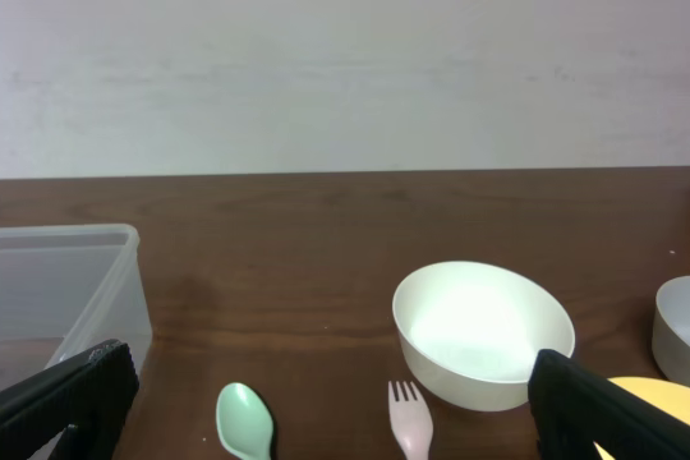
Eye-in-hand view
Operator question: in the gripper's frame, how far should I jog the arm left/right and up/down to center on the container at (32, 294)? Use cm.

Move the gripper 22.6cm to the left and 10.5cm down.

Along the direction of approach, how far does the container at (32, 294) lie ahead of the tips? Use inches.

7.5in from the fingertips.

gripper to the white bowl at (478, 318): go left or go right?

Right!

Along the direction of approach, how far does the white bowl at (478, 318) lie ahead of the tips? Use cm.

The white bowl at (478, 318): 20.4cm.

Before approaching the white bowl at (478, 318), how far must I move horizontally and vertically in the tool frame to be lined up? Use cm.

Move 12.2cm to the right and 13.4cm down.

